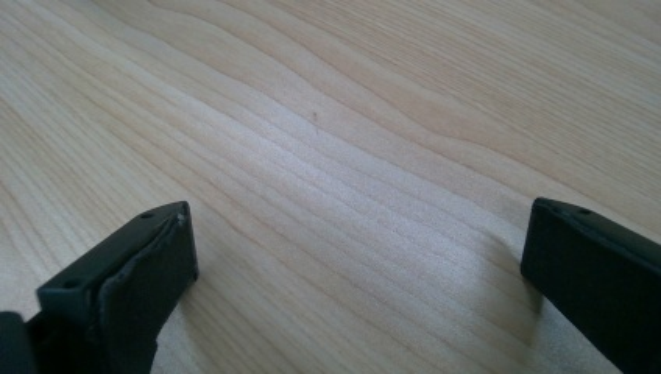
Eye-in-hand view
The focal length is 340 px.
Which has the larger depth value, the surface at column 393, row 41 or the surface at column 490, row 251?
surface at column 393, row 41
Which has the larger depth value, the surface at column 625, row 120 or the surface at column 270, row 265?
surface at column 625, row 120
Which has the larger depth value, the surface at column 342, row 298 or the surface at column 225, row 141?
surface at column 225, row 141
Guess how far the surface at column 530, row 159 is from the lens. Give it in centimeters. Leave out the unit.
11.4
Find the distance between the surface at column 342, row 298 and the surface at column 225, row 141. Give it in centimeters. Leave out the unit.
6.5
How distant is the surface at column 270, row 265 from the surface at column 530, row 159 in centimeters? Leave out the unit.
9.2
